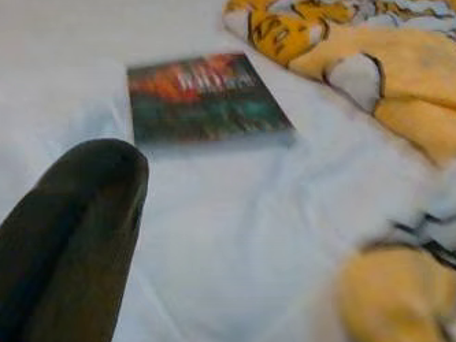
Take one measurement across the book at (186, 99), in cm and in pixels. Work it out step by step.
True size: about 13.9 cm
Edge pixels: (130, 104), (270, 93)
Size in pixels = sqrt((270 - 130)^2 + (104 - 93)^2) = 140 px
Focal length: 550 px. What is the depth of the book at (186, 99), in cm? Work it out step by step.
Depth = focal length * true size / size in pixels = 550 * 13.9 / 140 = 54.6 cm
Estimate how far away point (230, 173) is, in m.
0.450
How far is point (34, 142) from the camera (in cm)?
46.1
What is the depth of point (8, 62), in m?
0.631
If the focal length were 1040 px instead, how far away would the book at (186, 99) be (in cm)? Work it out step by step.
Depth = focal length * true size / size in pixels = 1040 * 13.9 / 140 = 103.3 cm
